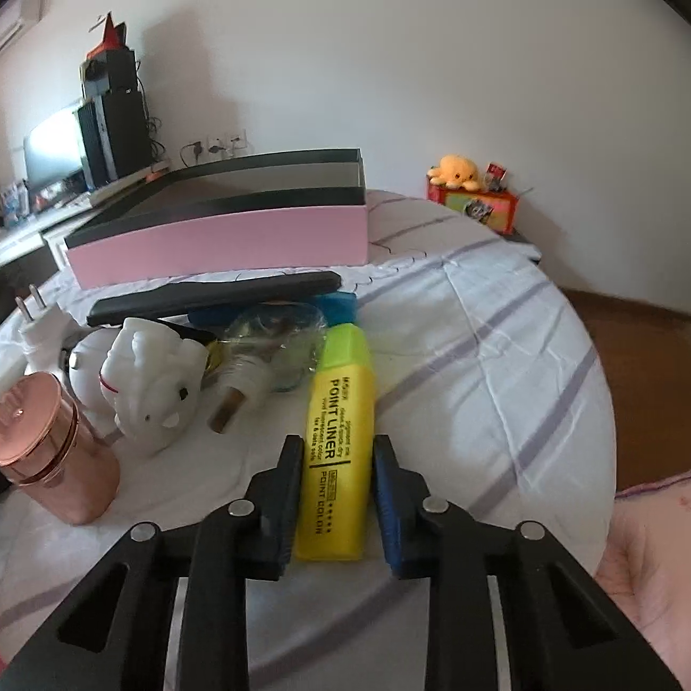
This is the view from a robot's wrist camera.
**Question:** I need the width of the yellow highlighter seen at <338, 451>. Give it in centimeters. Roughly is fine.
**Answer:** about 2 centimeters

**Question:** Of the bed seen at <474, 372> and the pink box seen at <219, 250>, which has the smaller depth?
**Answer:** the bed

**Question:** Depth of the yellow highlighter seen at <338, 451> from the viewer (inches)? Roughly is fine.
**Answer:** about 4 inches

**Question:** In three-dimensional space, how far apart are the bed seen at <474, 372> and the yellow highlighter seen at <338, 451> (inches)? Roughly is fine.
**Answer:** about 3 inches

